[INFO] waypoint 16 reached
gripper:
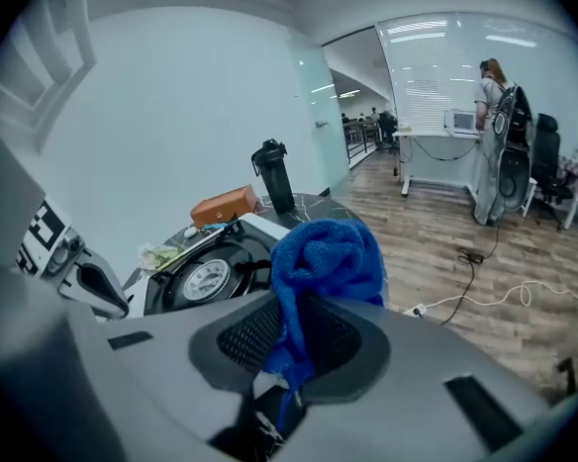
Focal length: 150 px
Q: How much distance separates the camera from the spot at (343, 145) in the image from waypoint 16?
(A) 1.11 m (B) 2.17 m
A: B
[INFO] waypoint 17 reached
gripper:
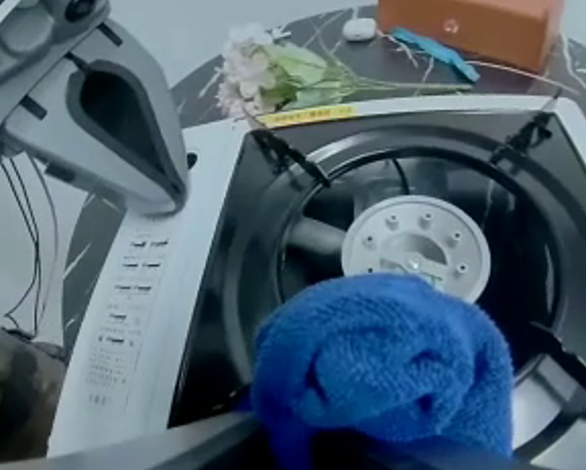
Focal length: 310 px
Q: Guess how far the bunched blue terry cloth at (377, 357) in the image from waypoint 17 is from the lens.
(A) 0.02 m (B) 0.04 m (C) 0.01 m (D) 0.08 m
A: D
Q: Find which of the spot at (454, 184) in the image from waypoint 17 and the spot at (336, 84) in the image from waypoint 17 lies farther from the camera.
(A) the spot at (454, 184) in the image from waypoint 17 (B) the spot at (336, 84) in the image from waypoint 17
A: B
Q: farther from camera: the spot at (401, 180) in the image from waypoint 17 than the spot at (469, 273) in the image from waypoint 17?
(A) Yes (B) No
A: A
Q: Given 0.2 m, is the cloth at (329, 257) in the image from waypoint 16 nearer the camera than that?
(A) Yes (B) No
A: A
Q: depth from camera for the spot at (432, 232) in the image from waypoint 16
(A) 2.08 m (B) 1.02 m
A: B
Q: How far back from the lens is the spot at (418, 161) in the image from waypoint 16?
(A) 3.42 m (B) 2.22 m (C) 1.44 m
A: C
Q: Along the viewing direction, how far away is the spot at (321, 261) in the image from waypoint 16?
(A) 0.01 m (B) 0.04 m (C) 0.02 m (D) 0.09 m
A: D
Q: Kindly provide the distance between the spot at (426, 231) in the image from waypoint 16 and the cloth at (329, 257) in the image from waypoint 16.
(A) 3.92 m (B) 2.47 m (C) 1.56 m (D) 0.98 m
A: C
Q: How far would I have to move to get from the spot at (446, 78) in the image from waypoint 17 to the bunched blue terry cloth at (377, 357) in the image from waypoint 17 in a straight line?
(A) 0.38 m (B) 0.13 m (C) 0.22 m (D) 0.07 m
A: A
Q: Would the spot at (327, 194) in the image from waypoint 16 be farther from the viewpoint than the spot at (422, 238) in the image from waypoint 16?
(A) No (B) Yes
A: B
